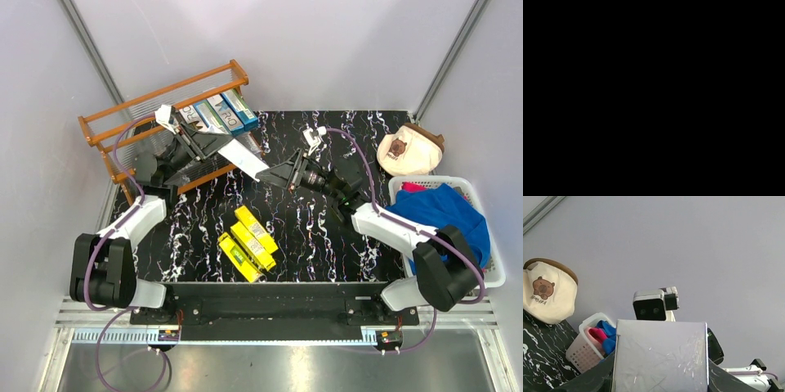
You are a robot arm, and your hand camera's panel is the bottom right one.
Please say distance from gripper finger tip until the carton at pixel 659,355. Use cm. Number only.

4.2

